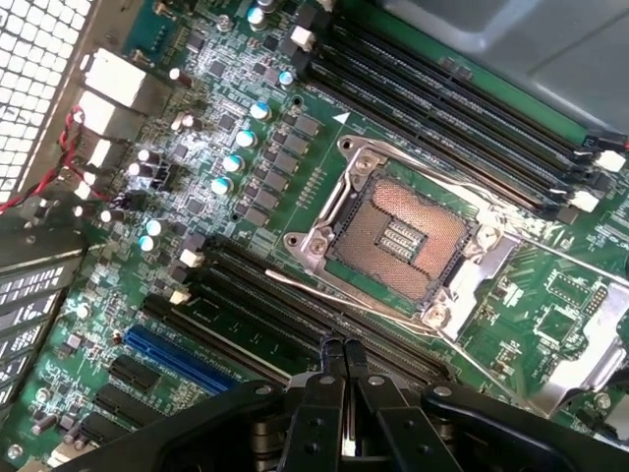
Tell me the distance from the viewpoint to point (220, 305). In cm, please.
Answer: ~20.1 cm
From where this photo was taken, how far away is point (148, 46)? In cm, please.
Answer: ~18.7 cm
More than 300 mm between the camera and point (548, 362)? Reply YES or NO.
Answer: NO
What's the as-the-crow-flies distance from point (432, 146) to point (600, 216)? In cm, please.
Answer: ~9.0 cm
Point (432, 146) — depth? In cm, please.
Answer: ~18.5 cm
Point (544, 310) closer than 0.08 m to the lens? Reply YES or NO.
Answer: NO
